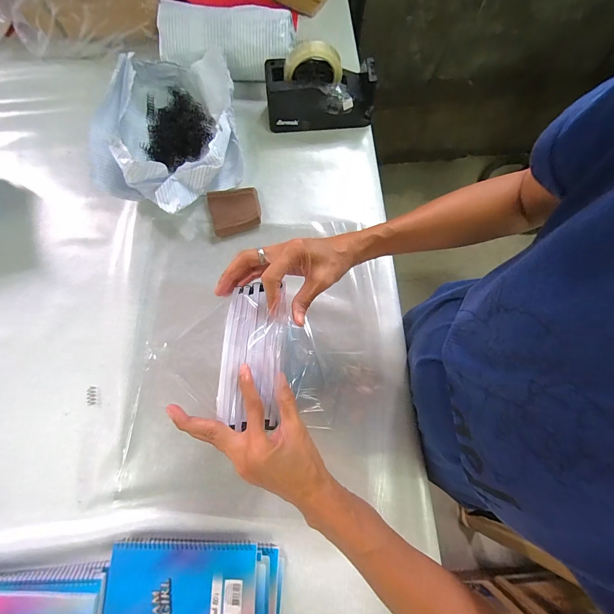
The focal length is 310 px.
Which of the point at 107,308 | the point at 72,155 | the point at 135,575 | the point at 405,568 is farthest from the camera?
the point at 72,155

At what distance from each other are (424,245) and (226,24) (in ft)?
1.90

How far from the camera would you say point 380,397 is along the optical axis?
1.646 feet

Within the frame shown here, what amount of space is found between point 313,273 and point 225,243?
29.6 cm

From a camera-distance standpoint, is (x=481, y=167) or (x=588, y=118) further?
(x=481, y=167)

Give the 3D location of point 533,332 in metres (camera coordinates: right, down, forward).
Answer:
(0.164, 0.019, 0.232)

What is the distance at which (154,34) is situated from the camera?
629mm

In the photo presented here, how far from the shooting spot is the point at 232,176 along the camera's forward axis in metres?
0.60

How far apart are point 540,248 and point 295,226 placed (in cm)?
41.3

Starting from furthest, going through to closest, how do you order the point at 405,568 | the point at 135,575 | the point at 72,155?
the point at 72,155 > the point at 135,575 > the point at 405,568

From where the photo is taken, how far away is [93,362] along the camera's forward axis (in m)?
0.51

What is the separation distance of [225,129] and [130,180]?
0.633 feet

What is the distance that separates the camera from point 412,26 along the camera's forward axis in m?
1.19

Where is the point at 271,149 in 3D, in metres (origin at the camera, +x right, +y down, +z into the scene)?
(-0.073, -0.310, 0.626)

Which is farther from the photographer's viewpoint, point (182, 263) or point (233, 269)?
point (182, 263)

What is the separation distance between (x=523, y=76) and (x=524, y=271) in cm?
176.0

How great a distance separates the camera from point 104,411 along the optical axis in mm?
492

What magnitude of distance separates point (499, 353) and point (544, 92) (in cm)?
188.5

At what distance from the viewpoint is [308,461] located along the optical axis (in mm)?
284

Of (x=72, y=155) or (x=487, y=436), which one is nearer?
(x=487, y=436)

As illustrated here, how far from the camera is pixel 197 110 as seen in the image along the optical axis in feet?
2.06

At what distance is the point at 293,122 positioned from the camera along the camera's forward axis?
2.038 ft

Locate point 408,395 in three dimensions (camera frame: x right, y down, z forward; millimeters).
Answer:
(162, 143, 504)
